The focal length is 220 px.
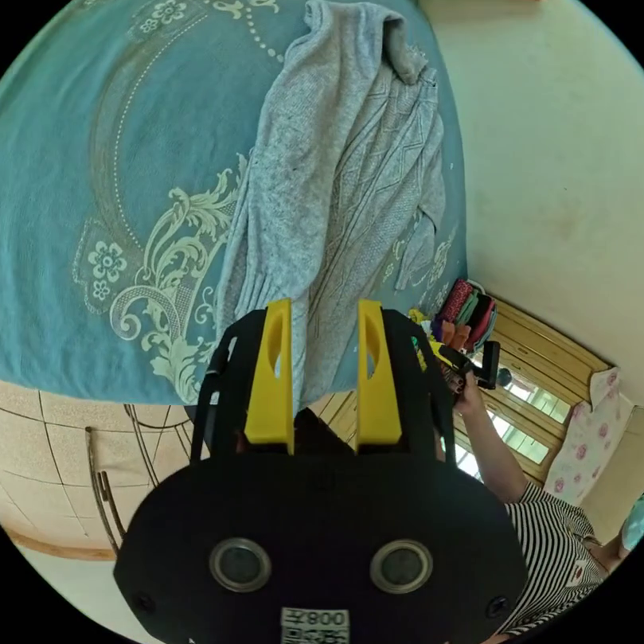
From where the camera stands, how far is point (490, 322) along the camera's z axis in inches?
46.49

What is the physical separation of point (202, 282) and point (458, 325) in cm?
141.2

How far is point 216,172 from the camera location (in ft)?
0.569

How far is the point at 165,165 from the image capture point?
0.449 ft

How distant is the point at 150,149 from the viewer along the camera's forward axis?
0.119m

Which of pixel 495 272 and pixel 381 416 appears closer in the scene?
pixel 381 416

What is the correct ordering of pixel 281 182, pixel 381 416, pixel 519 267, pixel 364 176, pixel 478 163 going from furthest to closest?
1. pixel 519 267
2. pixel 478 163
3. pixel 364 176
4. pixel 281 182
5. pixel 381 416

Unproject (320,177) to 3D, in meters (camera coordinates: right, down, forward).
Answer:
(-0.002, -0.184, 0.247)

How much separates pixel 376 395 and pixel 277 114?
26.0 cm

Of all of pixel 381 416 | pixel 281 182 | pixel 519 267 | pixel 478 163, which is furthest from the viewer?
pixel 519 267

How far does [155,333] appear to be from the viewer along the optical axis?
0.208 meters

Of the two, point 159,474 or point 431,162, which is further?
point 159,474

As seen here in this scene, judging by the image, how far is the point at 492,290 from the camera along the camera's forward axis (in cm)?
146.4

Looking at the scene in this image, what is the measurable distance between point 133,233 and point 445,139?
72.4 centimetres

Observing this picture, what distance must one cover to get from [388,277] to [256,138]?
0.456 metres

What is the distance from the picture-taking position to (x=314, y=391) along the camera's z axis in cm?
51.4

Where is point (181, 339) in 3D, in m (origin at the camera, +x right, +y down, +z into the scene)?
(-0.169, 0.023, 0.236)

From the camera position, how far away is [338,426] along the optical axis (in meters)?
1.948

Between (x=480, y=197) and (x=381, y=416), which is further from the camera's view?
(x=480, y=197)

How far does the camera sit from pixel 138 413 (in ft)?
2.434

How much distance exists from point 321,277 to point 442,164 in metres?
0.525

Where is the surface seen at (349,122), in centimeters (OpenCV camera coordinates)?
(3.8, -26.6, 22.2)

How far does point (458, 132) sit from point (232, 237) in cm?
77.6
